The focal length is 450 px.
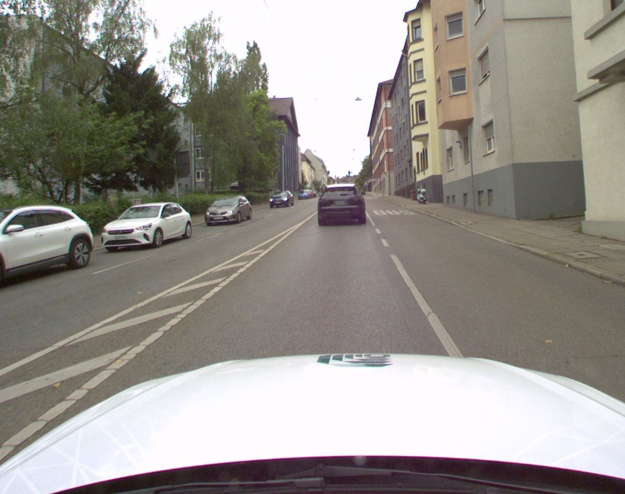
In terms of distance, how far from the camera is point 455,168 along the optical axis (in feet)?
81.7

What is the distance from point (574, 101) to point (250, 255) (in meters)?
9.48

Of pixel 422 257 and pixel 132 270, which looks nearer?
pixel 422 257

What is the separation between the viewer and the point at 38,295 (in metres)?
8.72

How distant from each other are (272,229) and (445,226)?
6889 millimetres

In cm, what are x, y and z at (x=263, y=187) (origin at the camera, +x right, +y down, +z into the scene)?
(-648, -804, 6030)

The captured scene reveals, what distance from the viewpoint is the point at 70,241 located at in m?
11.2

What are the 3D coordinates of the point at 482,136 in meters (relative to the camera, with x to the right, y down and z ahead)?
(7.84, -5.01, 19.50)

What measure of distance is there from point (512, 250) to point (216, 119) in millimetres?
33838

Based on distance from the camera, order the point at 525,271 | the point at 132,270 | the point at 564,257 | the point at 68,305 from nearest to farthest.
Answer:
the point at 68,305 → the point at 525,271 → the point at 564,257 → the point at 132,270

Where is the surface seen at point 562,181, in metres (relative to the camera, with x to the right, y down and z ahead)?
(9.39, -2.40, 15.94)

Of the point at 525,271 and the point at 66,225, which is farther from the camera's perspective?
the point at 66,225

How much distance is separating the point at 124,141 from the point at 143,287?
51.5 feet

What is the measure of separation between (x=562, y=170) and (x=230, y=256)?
12.6 meters

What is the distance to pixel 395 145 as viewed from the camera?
5865cm

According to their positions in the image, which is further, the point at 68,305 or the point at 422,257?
the point at 422,257

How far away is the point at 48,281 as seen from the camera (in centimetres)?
1042

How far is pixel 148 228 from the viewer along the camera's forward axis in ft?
48.6

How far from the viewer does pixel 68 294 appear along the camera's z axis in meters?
8.47

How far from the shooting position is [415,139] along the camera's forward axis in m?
35.1

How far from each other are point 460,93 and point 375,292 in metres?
17.1

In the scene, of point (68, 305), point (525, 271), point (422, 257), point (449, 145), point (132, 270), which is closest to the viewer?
point (68, 305)

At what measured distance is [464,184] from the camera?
23.3 meters
